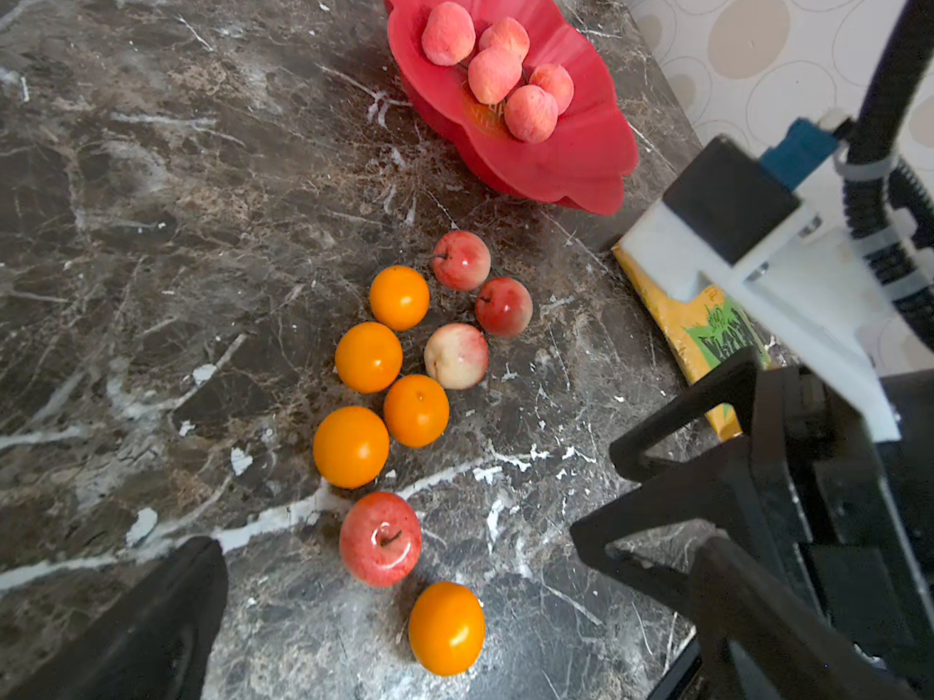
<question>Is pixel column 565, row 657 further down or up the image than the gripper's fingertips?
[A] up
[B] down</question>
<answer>B</answer>
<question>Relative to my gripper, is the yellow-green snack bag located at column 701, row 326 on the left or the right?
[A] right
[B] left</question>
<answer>A</answer>
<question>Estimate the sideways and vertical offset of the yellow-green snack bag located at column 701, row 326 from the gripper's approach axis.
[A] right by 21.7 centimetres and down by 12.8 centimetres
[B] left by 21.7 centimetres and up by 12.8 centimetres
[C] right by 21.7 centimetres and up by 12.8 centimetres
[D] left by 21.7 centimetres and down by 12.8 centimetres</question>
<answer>A</answer>
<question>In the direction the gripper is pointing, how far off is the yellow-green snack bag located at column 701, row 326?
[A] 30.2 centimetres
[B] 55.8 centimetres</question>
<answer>A</answer>
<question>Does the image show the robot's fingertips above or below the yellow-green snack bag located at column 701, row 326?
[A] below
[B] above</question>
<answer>A</answer>
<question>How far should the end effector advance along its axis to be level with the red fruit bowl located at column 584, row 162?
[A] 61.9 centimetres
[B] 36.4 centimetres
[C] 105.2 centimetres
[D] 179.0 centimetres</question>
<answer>B</answer>
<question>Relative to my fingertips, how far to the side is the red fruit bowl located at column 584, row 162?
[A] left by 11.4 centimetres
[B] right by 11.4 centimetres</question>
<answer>B</answer>
